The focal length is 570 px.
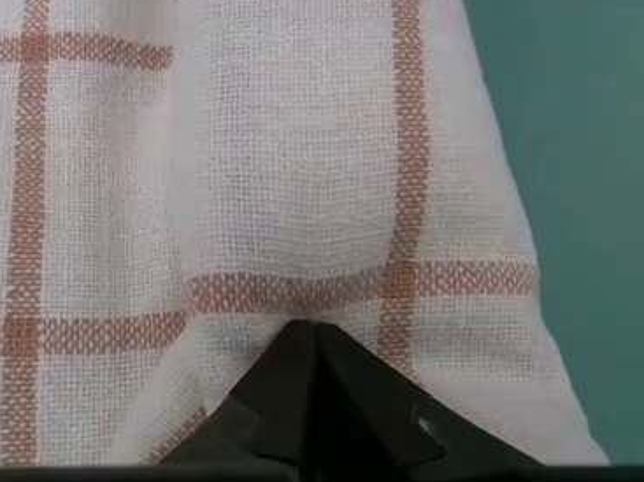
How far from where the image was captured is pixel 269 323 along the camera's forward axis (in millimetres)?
108

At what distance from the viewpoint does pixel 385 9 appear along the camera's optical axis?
114mm

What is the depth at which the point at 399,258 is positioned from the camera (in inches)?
4.37

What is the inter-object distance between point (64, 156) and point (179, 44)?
0.110 feet

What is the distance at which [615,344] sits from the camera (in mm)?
131

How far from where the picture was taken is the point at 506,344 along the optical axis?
0.363ft

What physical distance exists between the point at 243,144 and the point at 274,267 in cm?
2.4

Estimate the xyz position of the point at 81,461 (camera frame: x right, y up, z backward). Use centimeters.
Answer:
(-4.6, -4.3, -10.4)

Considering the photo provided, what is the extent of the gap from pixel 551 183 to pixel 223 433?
103 millimetres

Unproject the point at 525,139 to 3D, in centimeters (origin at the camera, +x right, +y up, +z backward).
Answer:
(4.6, 2.3, -13.8)

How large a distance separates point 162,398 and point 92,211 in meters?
0.04

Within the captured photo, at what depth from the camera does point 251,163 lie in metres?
0.11

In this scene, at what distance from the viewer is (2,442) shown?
10.2 cm

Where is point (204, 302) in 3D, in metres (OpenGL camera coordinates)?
(-0.022, -0.012, -0.106)

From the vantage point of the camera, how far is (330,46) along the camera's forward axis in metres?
0.11

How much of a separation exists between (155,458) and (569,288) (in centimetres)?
9.5

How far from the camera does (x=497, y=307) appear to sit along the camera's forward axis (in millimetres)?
111

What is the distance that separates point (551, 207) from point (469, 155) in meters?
0.03
